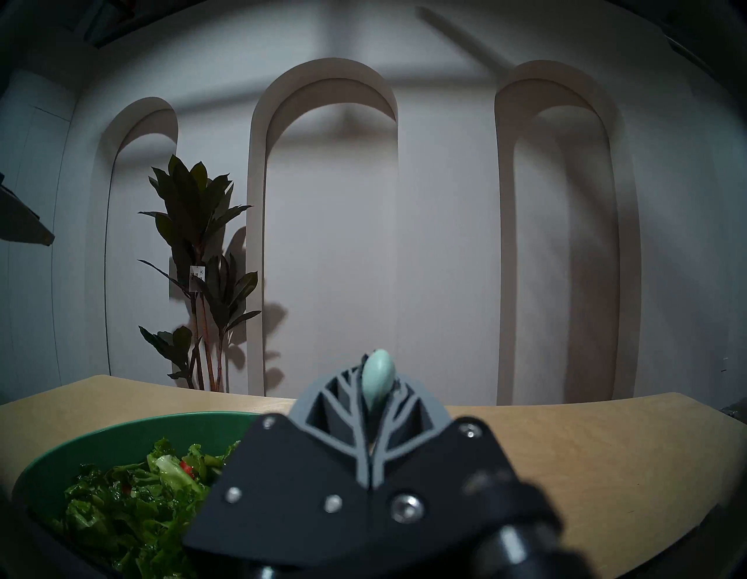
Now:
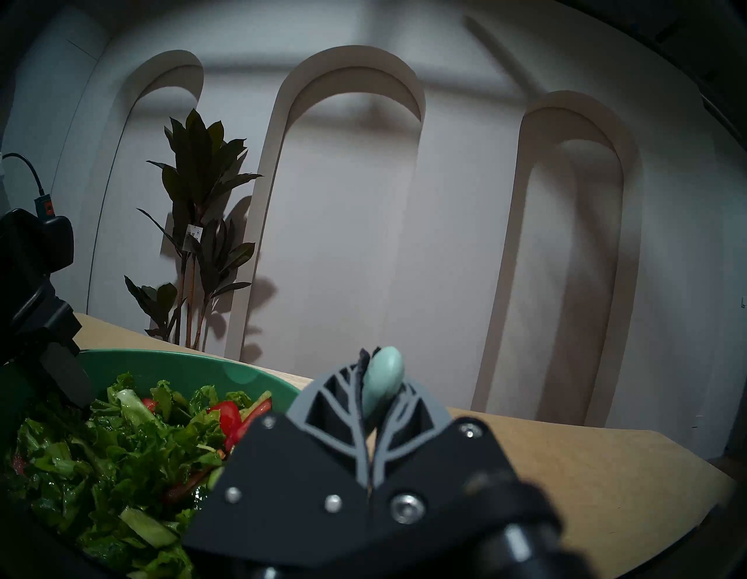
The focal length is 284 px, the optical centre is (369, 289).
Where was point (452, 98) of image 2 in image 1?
[421, 93]
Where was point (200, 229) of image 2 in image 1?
[202, 268]
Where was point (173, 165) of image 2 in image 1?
[164, 211]
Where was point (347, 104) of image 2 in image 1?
[321, 119]
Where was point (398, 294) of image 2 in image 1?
[404, 295]
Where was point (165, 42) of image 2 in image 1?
[133, 92]
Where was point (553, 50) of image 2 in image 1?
[512, 24]
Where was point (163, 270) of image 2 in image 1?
[174, 313]
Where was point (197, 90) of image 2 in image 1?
[174, 133]
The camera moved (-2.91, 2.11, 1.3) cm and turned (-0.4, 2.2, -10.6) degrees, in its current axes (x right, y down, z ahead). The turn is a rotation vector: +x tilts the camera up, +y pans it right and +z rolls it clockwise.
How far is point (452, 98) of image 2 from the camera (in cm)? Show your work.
Same point in image 1: (421, 93)
Lens distortion: too large to triangulate
Estimated depth ≈ 136.4 cm
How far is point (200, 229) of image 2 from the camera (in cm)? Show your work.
Same point in image 1: (202, 268)
Lens distortion: too large to triangulate
Estimated depth ≈ 128.4 cm
